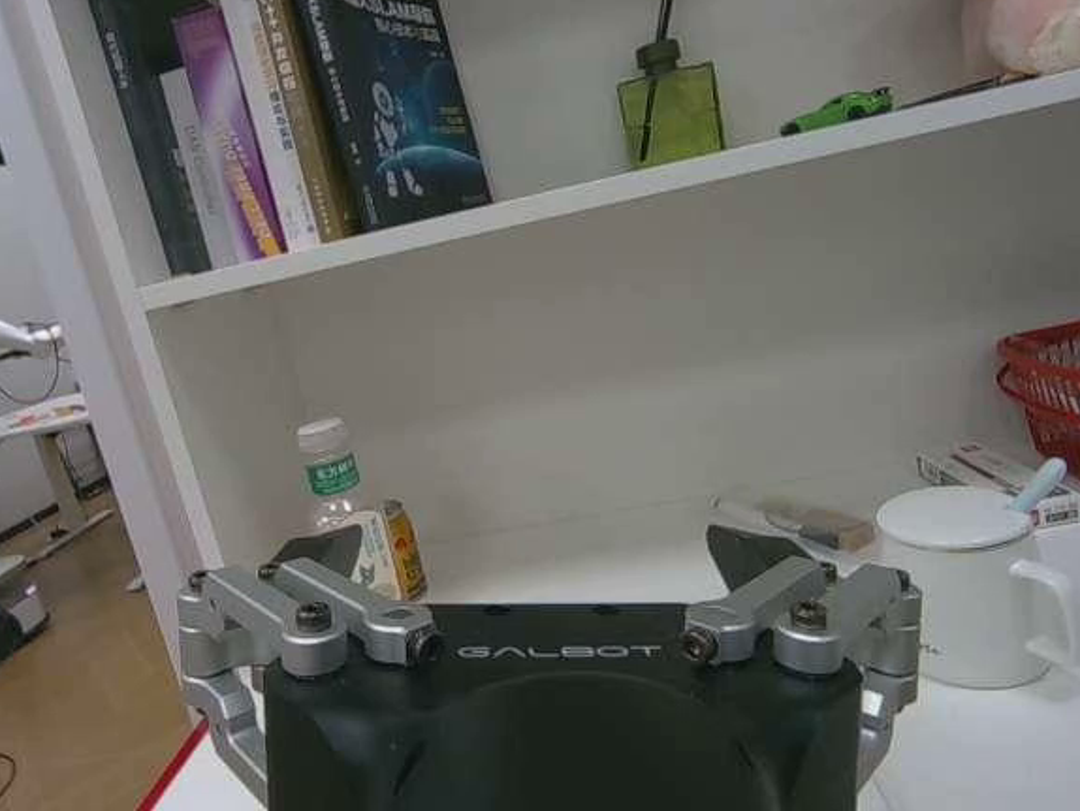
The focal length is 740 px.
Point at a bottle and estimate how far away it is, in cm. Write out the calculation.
Position in the image: (672, 104)
Edge pixels: (621, 109), (717, 93)
Size in pixels = sqrt((717 - 621)**2 + (109 - 93)**2) = 97 px
Actual size ~ 8.7 cm
Depth = focal length * actual size / size in pixels = 740 * 8.7 / 97 = 66.4 cm
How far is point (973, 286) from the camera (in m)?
0.71
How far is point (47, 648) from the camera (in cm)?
255.7
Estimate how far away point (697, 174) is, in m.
0.43
